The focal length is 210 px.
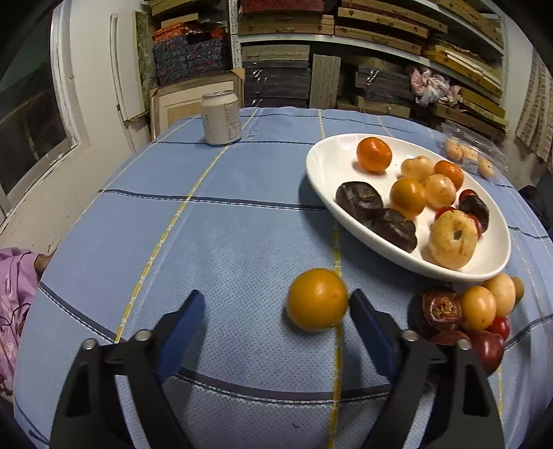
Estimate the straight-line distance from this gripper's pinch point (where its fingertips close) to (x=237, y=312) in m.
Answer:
0.032

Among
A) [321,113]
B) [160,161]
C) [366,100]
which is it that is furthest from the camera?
[366,100]

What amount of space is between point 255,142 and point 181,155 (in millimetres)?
123

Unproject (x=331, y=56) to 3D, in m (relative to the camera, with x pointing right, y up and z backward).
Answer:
(0.312, 1.027, -0.866)

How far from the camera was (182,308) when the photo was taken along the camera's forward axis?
0.293 ft

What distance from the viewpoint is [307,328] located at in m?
0.111

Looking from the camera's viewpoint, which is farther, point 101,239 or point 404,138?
point 404,138

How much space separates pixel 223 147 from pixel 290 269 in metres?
0.255

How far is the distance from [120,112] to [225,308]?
140.9cm

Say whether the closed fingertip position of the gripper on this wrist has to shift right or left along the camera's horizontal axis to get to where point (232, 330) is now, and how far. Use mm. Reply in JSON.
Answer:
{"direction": "left", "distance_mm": 29}

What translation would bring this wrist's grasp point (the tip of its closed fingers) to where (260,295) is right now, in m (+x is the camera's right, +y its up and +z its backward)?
(-0.012, -0.007, -0.013)

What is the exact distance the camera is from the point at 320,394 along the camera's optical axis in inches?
3.78

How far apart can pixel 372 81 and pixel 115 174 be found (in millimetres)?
1310

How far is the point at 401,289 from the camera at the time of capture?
0.462ft

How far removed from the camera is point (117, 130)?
0.889 meters

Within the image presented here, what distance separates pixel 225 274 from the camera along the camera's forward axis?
0.156 metres

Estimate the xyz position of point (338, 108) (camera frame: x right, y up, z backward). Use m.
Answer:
(0.369, 0.765, -1.087)

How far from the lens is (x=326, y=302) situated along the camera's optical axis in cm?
10.5

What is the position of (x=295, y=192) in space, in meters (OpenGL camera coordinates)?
(0.019, 0.046, -0.225)

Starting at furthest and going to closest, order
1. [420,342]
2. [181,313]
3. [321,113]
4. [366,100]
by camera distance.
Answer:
[366,100], [321,113], [181,313], [420,342]

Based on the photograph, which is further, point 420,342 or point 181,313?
point 181,313

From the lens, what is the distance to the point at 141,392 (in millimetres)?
40

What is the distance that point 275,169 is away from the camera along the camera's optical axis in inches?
10.28

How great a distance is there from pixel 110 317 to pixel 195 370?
88 mm

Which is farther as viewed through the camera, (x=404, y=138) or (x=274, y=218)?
(x=404, y=138)

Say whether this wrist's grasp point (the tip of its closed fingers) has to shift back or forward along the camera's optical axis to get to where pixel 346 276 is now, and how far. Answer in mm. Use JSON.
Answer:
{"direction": "forward", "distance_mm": 22}

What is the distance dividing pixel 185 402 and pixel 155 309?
72 mm
